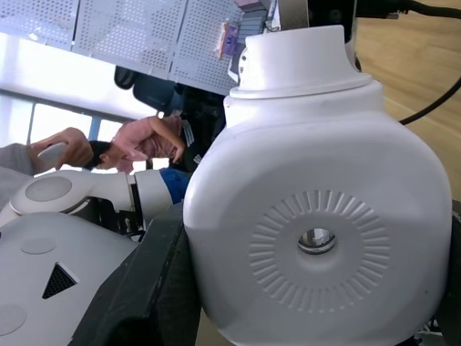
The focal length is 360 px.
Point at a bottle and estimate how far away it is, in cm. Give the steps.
Position in the image: (318, 211)
Opposite edges: (184, 207), (447, 178)
Span in pixels = sqrt((447 - 184)**2 + (207 - 178)**2) = 265 px
Physical span ~ 5.4 cm
Distance from the camera = focal length * physical span / span in pixels = 360 * 5.4 / 265 = 7.3 cm
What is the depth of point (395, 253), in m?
0.075
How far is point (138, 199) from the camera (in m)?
0.339
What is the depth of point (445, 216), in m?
0.073
